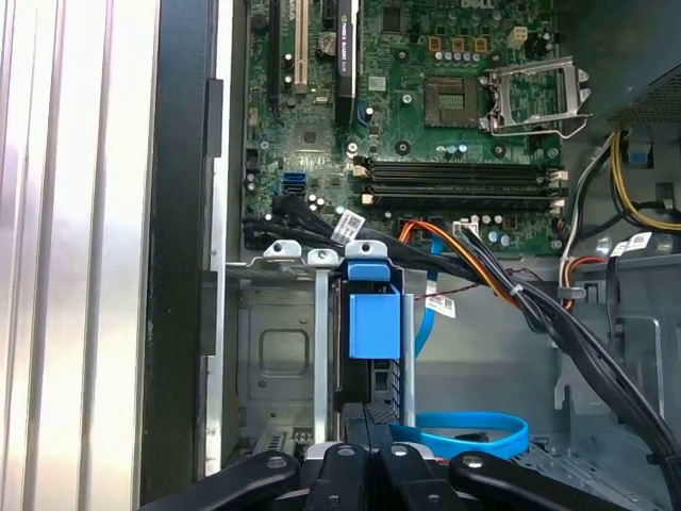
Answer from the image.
Which of the spot at (45, 473) and the spot at (388, 245) is at the greater distance from the camera? Tell me briefly. Answer: The spot at (45, 473) lies farther out.
Which is farther out, the spot at (144, 425) or the spot at (598, 82)? Tell me briefly. Answer: The spot at (598, 82), I'd say.
How far does the camera sit from the spot at (667, 372)? Tell me briefly. Answer: The depth is 0.225 metres.
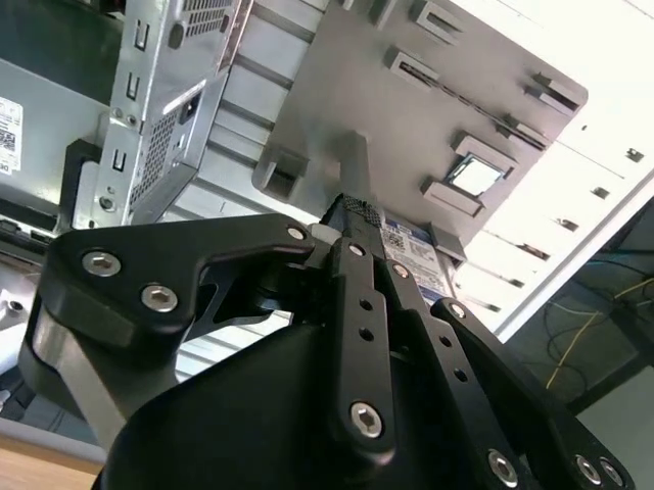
Which of the spot at (321, 253) and the spot at (642, 267) is at the greater distance from the camera? Tell me briefly. Answer: The spot at (642, 267) lies farther out.
Which is farther out, the spot at (381, 157) or the spot at (166, 396)? Tell me briefly. Answer: The spot at (381, 157), I'd say.
How far does the camera sit from the spot at (180, 110)? Tell me briefly. Answer: The depth is 0.288 metres.
